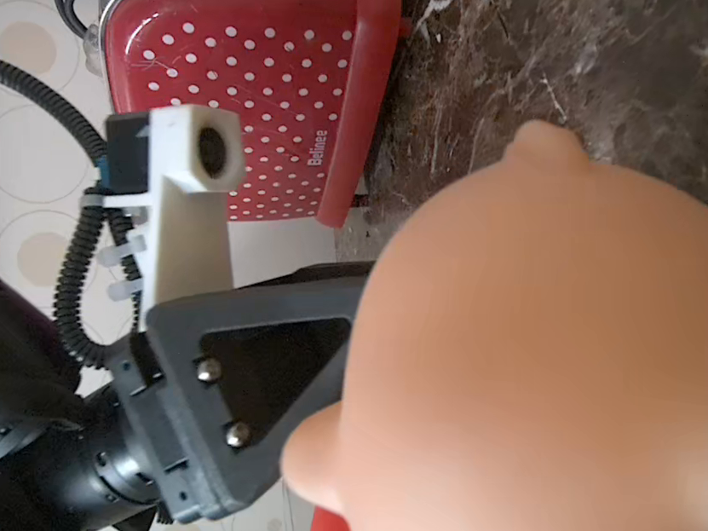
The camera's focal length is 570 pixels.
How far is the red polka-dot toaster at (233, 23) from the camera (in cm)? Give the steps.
Real span ≈ 18.1 cm
Opposite edges: (99, 23), (401, 24)
Span in pixels = √((401 - 99)² + (24 - 23)²) = 302 px
Distance = focal length · real span / span in pixels = 570 · 18.1 / 302 = 34.2 cm
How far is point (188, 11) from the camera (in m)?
0.330
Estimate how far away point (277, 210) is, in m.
0.529
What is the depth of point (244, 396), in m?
0.187
